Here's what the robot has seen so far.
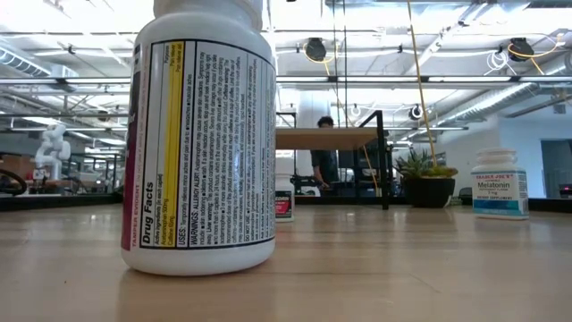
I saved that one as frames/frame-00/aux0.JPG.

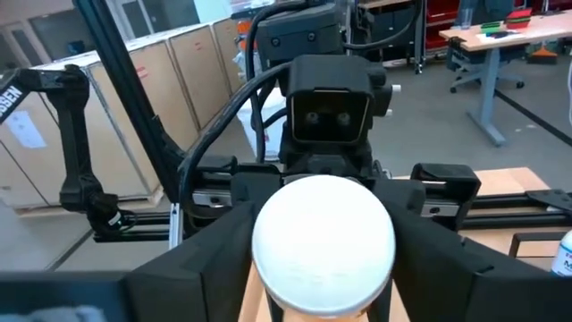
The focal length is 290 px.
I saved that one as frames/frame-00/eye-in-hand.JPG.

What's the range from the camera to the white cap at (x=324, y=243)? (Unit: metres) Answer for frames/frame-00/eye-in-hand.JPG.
0.09 m

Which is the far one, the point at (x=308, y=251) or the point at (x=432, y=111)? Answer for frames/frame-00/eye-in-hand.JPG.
the point at (x=432, y=111)

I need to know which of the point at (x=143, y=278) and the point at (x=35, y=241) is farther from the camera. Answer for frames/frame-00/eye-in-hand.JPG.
the point at (x=35, y=241)

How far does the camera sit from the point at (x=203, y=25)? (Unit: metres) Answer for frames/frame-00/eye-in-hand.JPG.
3.41 m

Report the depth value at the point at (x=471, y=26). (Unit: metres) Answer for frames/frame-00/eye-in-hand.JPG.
2.27 m

